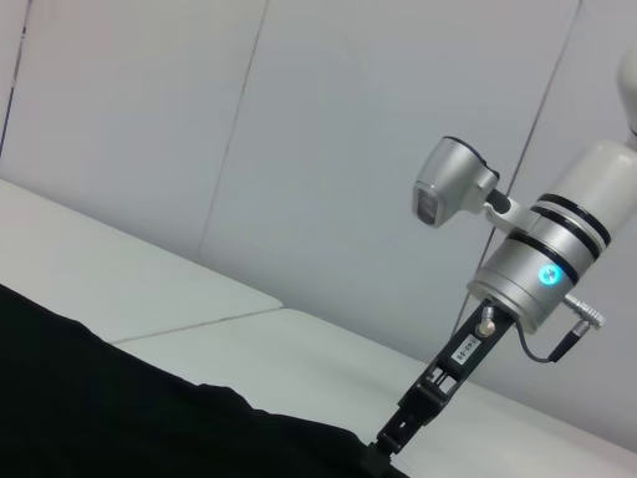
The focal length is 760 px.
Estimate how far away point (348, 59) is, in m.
0.95
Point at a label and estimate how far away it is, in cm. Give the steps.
Pixel: (469, 345)
Endpoints: (456, 361), (476, 338)
Size in pixels = √((476 - 456)² + (361 - 338)²) = 30 px
Actual size ≈ 2.0 cm
Distance from the camera = focal length × actual size / size in pixels = 760 × 2.0 / 30 = 50.7 cm
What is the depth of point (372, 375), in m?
0.81
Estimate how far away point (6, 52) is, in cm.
114.6
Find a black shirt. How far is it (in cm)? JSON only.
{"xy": [24, 459], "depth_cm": 45.0}
